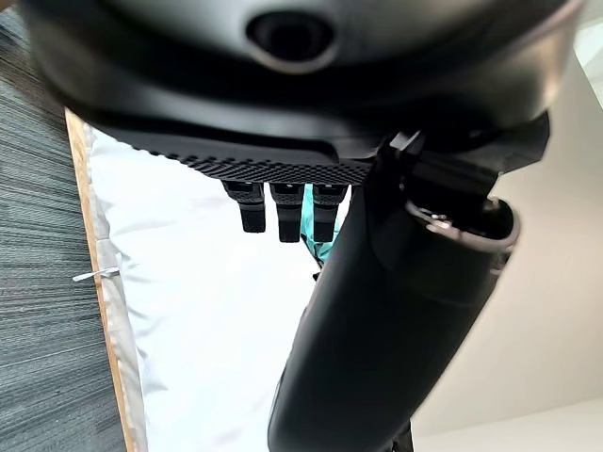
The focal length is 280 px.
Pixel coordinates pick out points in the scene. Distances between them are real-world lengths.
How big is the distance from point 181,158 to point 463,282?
6.9 cm

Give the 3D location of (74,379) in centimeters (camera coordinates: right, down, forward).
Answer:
(-59.9, 35.3, 70.7)

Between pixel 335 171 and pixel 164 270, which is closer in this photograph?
pixel 335 171

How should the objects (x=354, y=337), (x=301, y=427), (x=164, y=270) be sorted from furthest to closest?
(x=164, y=270)
(x=301, y=427)
(x=354, y=337)

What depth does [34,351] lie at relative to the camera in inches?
25.42

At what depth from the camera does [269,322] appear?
423 mm

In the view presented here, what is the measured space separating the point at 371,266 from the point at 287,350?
0.39m

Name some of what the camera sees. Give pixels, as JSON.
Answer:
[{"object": "green garment", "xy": [307, 217]}]

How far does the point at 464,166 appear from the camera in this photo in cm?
6.0

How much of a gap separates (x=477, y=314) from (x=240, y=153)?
0.06 metres

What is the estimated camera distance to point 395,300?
6.2 cm

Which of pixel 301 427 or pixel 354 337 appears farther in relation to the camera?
pixel 301 427

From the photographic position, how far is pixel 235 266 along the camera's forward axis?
428 millimetres

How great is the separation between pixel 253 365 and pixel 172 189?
28.9 cm

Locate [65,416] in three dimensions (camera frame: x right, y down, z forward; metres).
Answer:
(-0.588, 0.423, 0.664)

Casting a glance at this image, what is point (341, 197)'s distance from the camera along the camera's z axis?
160 millimetres

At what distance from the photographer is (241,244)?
0.43m

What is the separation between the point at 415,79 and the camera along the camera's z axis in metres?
0.05
